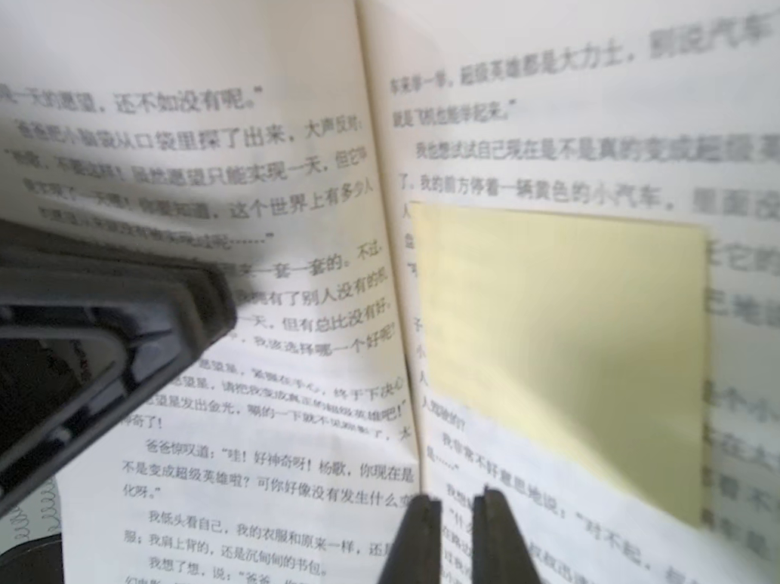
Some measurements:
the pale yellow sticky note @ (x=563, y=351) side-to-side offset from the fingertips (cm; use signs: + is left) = -2.3
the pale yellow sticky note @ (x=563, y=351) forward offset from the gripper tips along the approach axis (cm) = 2.2
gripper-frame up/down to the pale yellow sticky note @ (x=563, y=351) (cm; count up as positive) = 1.9
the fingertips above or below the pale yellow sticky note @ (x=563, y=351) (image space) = below
